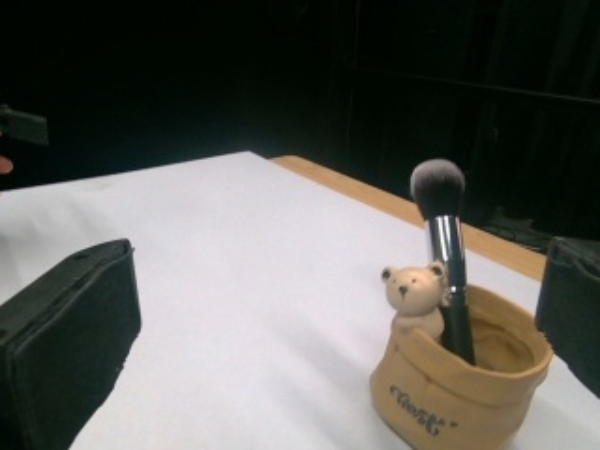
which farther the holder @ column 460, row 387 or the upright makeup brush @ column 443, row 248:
upright makeup brush
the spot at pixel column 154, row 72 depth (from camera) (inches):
41.9
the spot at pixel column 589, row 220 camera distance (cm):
174.1
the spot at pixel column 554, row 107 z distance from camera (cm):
96.5
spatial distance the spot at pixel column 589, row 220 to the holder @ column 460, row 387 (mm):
1946
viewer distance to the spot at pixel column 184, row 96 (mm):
1149
